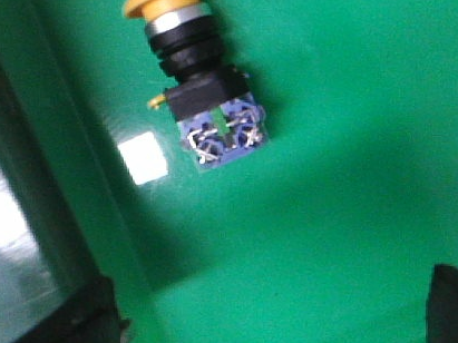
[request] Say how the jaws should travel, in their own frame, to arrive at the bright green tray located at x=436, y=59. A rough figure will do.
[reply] right: 8 centimetres, then up: 3 centimetres, then forward: 16 centimetres
